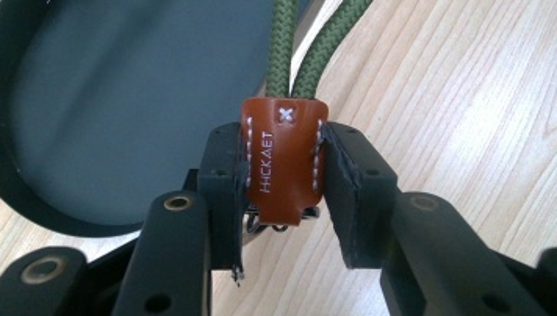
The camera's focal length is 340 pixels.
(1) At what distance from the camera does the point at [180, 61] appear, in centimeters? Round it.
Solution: It's 22 cm away.
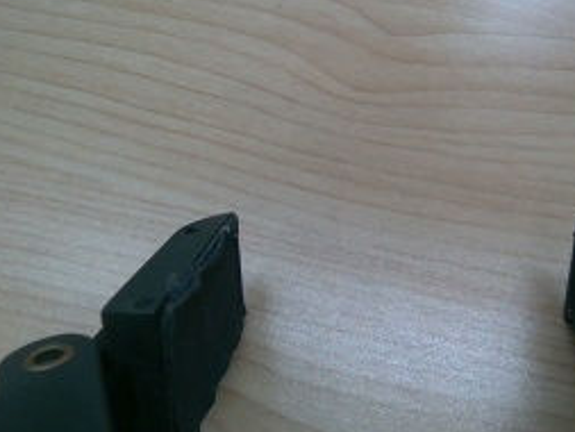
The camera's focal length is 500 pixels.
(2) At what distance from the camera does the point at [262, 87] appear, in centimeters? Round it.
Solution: It's 14 cm away.
